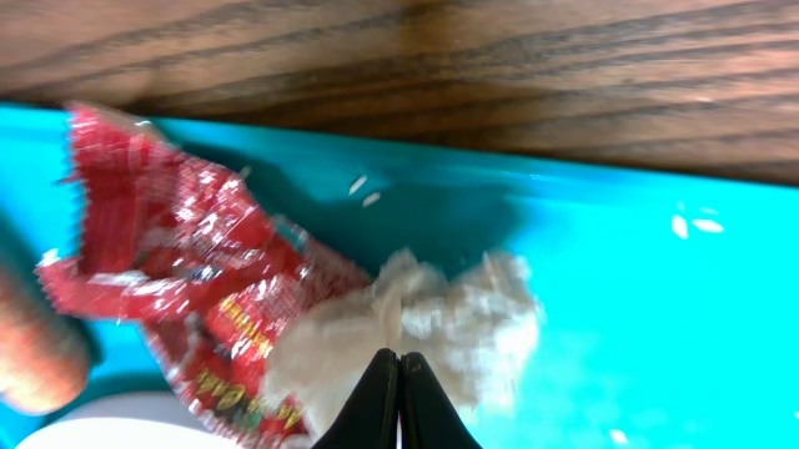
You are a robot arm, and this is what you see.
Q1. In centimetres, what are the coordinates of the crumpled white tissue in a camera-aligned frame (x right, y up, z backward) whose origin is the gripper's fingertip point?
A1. [1.1, 0.7, -1.2]

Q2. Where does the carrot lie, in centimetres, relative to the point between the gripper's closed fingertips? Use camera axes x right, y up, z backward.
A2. [-13.0, -1.1, -5.0]

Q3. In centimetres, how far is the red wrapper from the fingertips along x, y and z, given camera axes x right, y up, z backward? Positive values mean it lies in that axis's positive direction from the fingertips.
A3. [-6.1, 1.9, -2.3]

